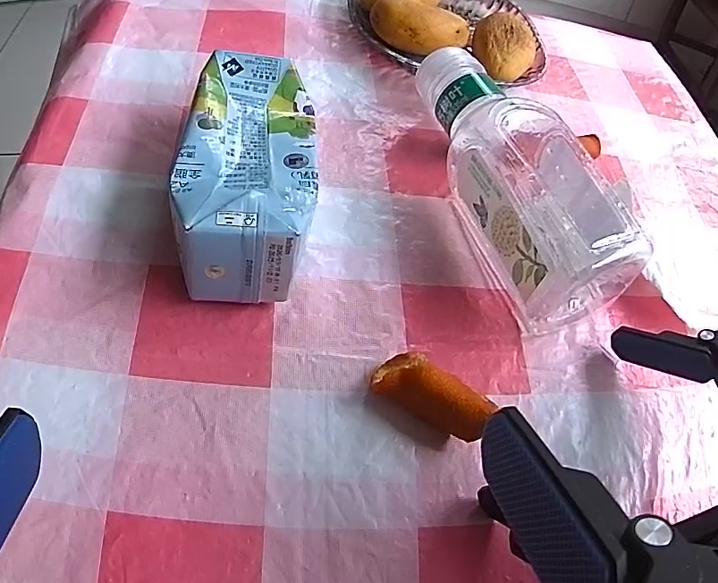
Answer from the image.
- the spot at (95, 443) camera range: 18.1cm
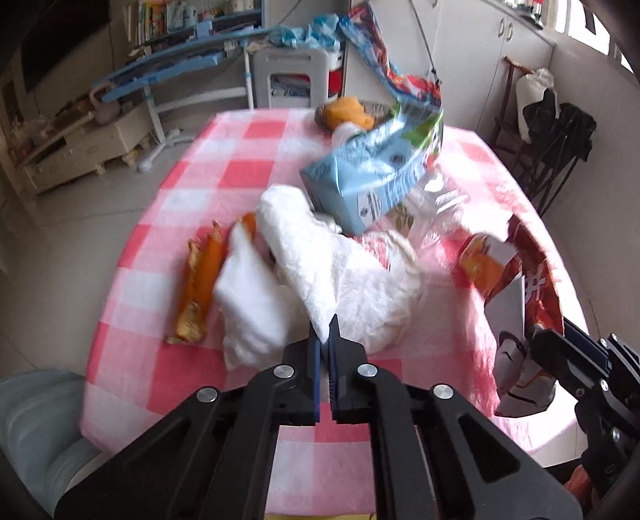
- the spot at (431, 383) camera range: 13.5cm
